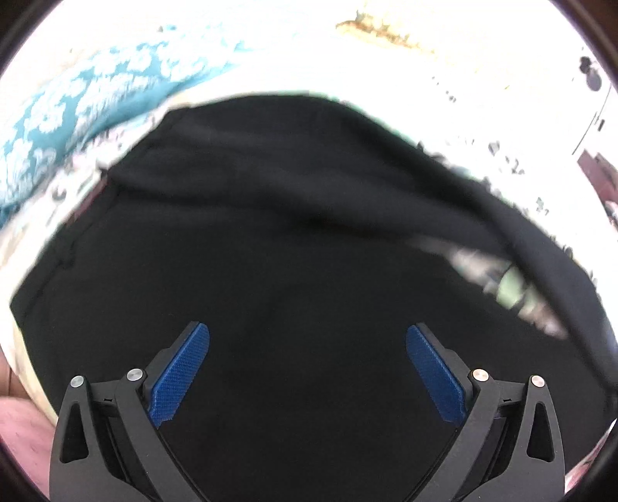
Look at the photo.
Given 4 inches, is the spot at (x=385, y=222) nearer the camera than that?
nope
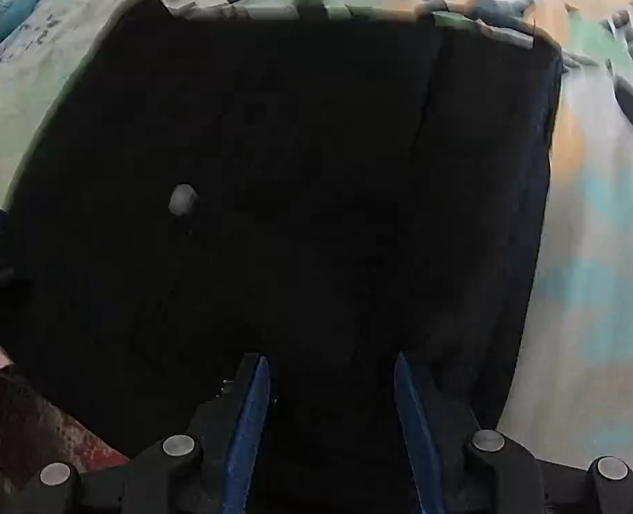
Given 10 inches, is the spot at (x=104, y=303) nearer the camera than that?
yep
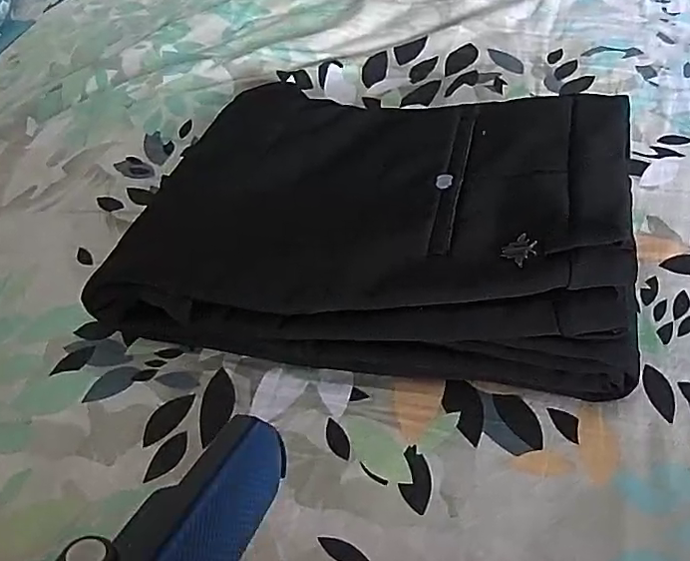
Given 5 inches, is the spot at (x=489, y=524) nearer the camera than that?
nope
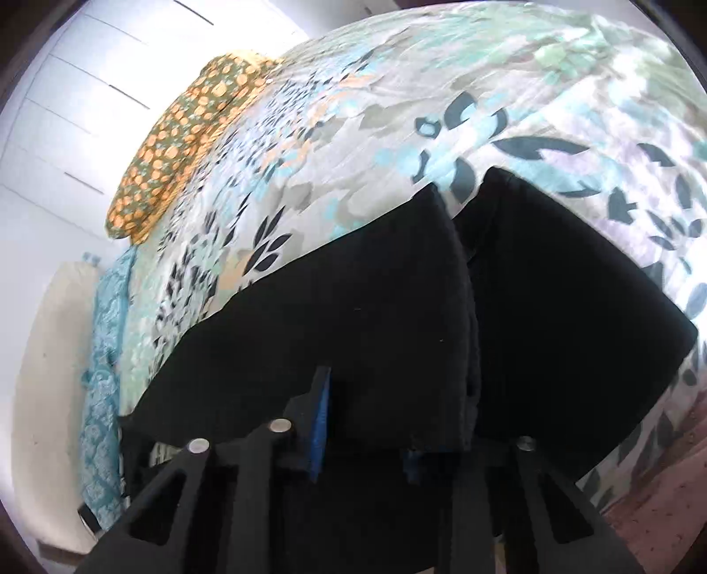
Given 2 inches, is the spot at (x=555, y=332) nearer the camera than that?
nope
